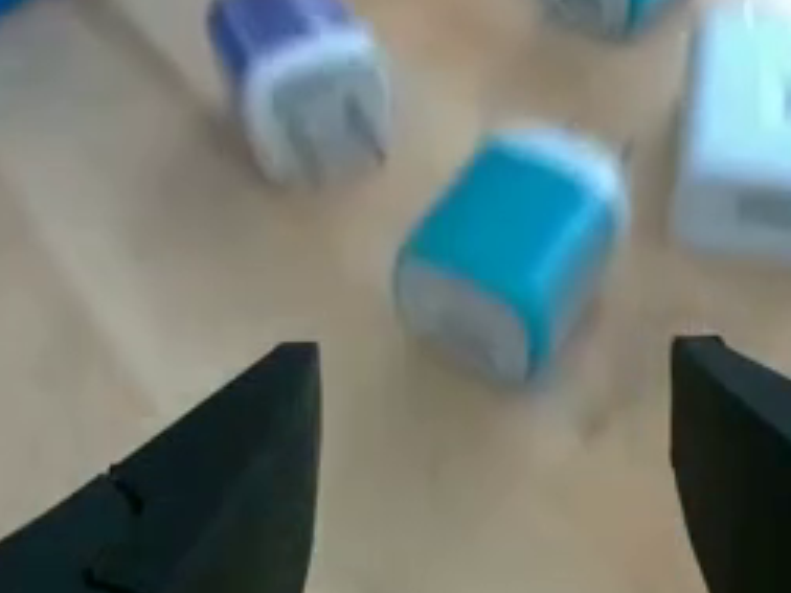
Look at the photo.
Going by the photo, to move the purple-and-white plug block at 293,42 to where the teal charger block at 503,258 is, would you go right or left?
right

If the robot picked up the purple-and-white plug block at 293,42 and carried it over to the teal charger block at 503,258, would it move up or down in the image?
down

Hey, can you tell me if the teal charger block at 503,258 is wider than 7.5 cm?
no

